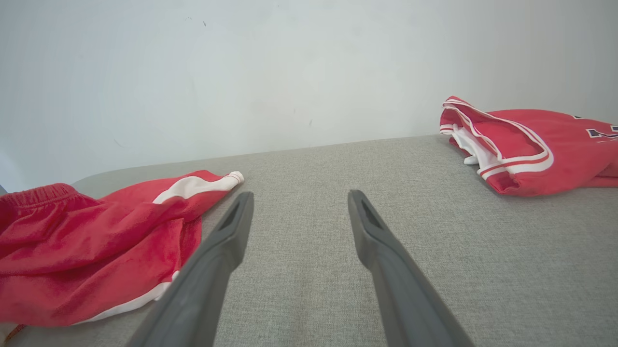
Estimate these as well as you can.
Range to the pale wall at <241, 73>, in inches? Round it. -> 21 inches
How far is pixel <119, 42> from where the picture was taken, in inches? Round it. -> 21 inches
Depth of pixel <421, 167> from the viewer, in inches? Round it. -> 12 inches
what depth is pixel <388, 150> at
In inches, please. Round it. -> 14 inches
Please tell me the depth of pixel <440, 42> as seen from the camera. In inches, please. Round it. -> 18 inches
